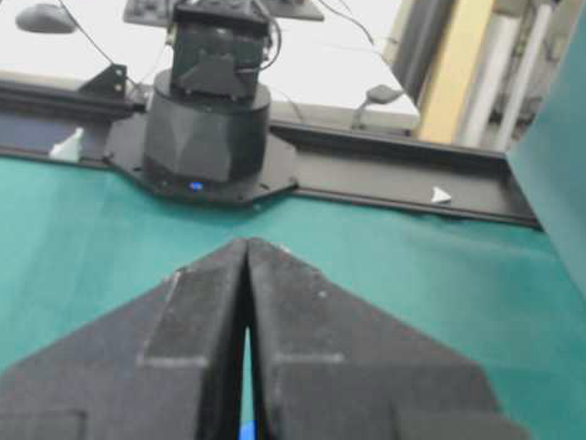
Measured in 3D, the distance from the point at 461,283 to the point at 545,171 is 18.2 cm.
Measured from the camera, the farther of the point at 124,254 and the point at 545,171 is the point at 545,171.
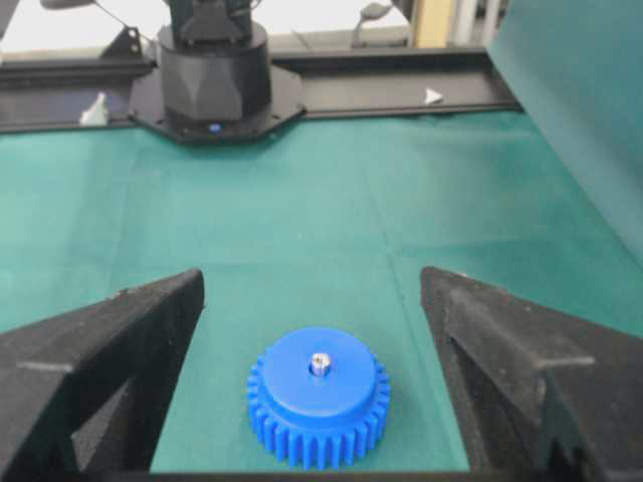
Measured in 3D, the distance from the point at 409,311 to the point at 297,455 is 15.0 cm.
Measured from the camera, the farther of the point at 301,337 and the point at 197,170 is the point at 197,170.
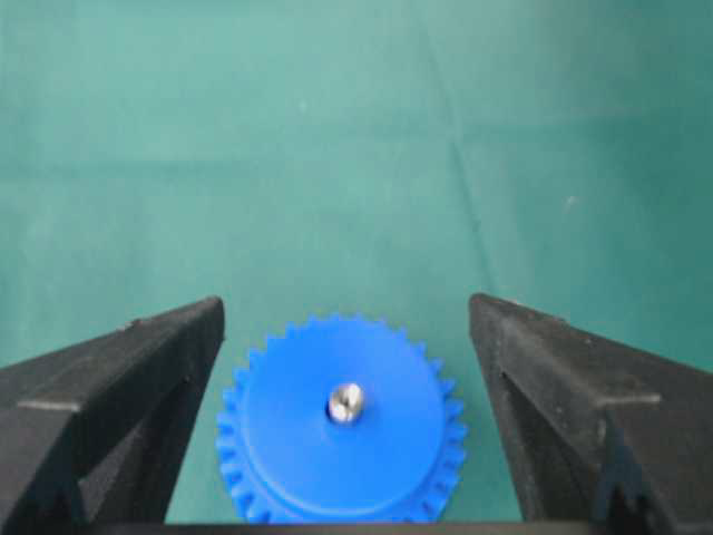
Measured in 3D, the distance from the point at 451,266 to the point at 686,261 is 11.0 cm.
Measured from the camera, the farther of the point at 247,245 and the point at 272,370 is the point at 247,245.
